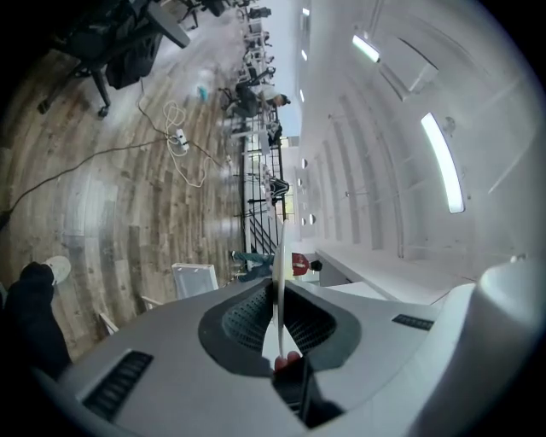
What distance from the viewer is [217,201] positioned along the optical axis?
6.224ft

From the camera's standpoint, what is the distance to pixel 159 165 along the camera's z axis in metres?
0.84

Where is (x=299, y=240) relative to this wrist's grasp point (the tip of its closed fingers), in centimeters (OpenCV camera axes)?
(98.7, 83.8, 489.9)

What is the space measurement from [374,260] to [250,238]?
9.651 feet

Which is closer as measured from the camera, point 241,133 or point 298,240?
point 241,133

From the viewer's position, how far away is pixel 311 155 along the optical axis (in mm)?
4382

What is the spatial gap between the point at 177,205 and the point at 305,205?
4.30 metres

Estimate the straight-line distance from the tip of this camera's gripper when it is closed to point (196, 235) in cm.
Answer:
155.7

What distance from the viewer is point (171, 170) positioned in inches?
39.55

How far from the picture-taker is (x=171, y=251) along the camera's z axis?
0.97 meters

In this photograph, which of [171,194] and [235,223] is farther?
[235,223]

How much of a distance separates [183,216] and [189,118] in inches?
46.49

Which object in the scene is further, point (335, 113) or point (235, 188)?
point (335, 113)

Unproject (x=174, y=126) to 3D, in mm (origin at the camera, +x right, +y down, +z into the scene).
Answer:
(-1005, -923, 943)

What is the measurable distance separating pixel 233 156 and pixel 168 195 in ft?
6.38

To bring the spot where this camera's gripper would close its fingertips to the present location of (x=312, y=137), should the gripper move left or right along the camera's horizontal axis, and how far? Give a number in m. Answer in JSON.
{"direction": "right", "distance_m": 1.397}

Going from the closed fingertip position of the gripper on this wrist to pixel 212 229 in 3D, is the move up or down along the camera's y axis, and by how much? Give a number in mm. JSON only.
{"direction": "down", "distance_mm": 106}

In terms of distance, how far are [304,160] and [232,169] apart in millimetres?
2981

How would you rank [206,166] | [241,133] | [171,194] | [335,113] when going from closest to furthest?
[171,194] < [206,166] < [241,133] < [335,113]

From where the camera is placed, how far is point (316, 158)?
14.462 feet

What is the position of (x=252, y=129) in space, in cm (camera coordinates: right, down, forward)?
(-55.1, -224.1, 285.6)

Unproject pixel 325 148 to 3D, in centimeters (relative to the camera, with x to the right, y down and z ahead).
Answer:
(190.1, -258.2, 423.1)

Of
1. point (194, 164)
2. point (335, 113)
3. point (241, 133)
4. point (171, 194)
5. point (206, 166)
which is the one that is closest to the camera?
point (171, 194)

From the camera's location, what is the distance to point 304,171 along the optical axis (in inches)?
177.99

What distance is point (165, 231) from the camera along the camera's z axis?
932 mm

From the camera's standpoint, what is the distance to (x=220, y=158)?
2.01 m

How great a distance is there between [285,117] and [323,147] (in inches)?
69.67
